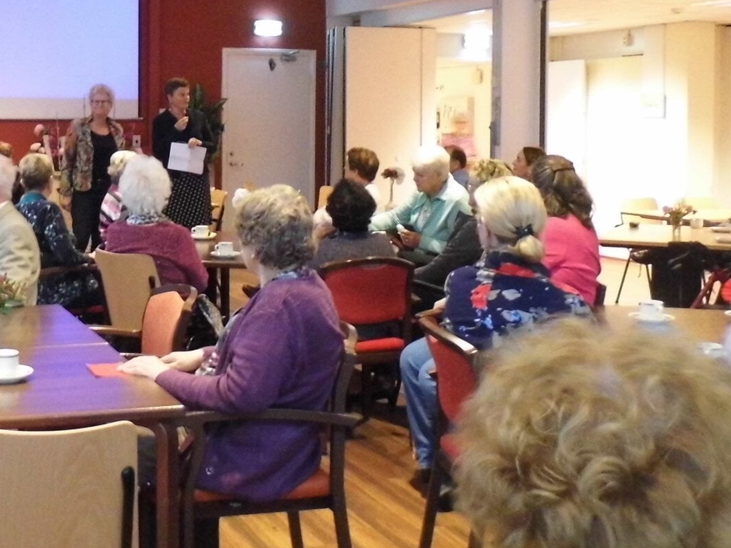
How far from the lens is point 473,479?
1.30 meters

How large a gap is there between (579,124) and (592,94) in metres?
0.38

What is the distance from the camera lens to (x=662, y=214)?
10.9 metres

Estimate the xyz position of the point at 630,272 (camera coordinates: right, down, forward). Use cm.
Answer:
(266, -2, 1300)

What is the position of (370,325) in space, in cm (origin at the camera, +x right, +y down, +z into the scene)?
(2, 24, 597)

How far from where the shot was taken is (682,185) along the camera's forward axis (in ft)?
47.3

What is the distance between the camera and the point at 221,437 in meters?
3.48

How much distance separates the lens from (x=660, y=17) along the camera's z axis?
13.5m

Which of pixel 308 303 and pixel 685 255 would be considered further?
pixel 685 255

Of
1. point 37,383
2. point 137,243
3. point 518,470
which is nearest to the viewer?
point 518,470

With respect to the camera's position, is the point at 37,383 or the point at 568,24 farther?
the point at 568,24

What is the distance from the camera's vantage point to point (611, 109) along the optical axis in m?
15.1

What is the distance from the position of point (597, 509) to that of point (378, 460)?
4543 millimetres

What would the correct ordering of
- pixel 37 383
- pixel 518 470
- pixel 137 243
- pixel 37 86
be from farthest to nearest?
pixel 37 86, pixel 137 243, pixel 37 383, pixel 518 470

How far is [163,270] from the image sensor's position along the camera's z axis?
5.76 m

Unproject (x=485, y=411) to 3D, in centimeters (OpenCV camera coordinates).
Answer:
(12, 14, 133)

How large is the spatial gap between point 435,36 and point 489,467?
469 inches

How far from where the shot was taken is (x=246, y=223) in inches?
143

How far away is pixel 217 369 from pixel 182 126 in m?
5.72

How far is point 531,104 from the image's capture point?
34.5 ft

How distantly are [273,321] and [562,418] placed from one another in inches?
86.7

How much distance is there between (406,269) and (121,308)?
4.41 ft

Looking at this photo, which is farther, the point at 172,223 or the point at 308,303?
the point at 172,223
